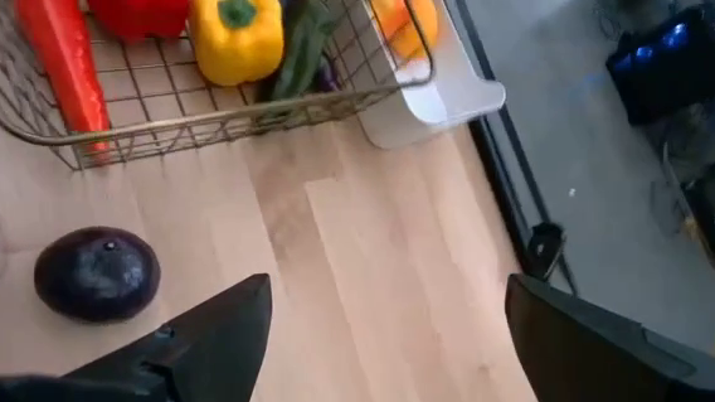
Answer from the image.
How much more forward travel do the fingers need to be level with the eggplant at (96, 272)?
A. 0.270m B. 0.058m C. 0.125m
C
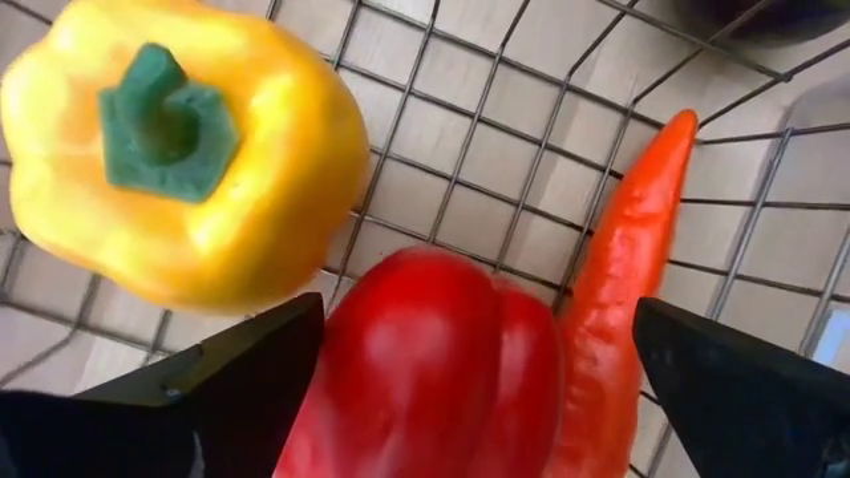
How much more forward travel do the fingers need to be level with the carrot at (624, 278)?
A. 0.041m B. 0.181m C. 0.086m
A
